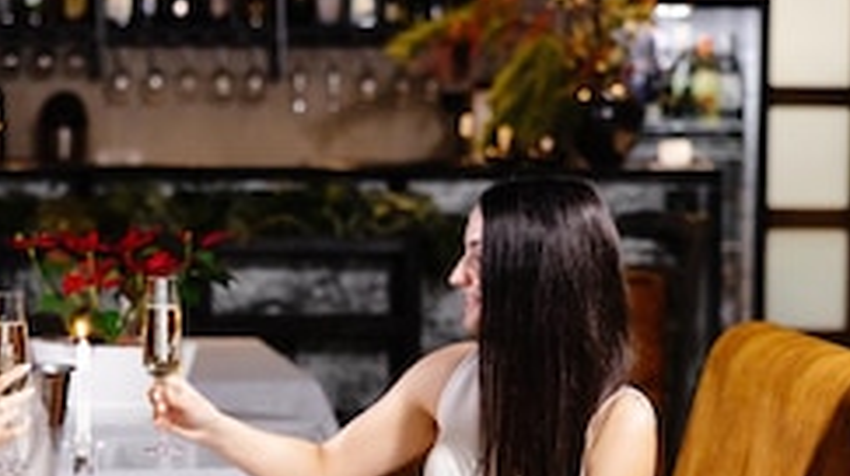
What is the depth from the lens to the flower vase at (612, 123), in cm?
1008.6
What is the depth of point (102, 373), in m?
5.637
